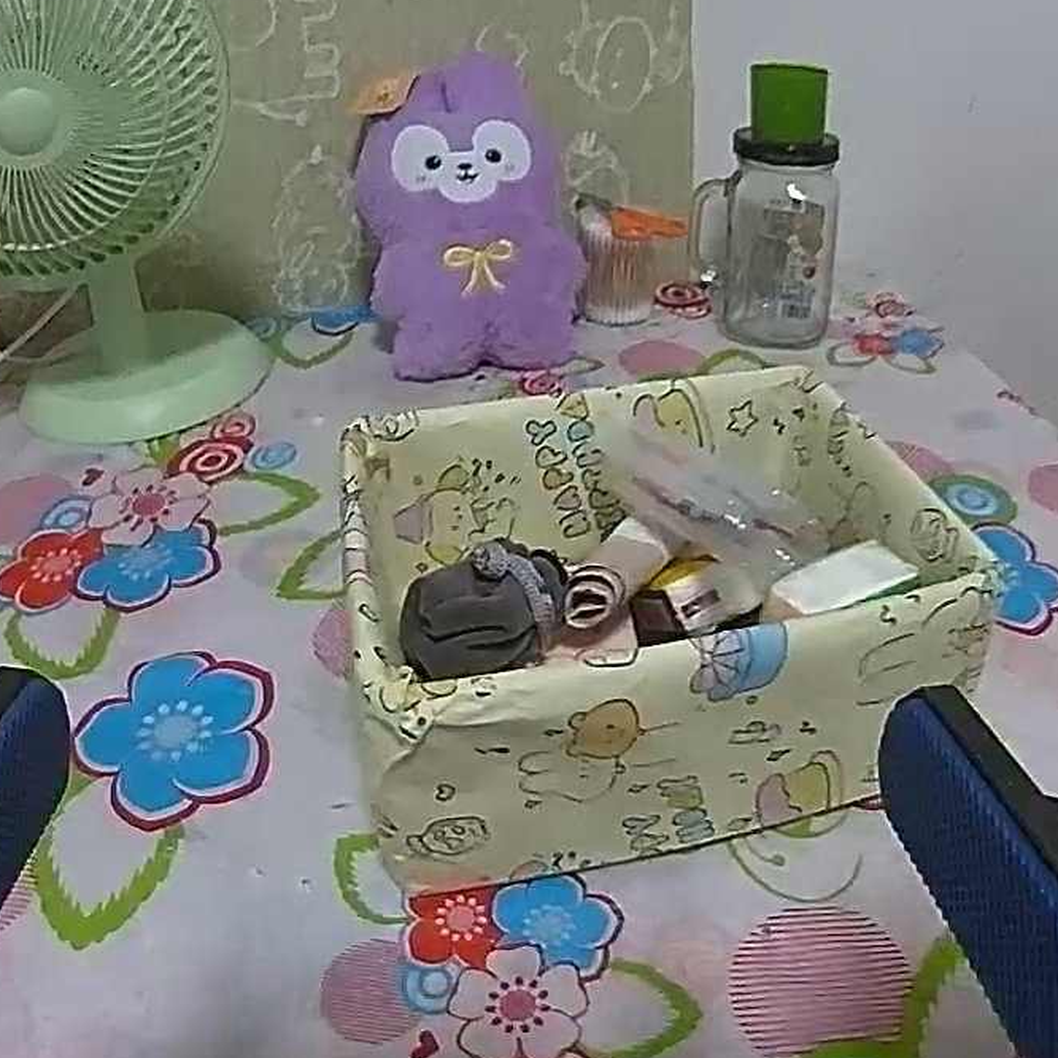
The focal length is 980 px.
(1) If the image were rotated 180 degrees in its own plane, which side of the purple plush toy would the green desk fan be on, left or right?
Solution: right
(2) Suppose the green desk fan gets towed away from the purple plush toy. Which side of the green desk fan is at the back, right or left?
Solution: right
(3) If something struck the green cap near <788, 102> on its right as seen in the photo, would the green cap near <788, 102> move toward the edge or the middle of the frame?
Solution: the middle
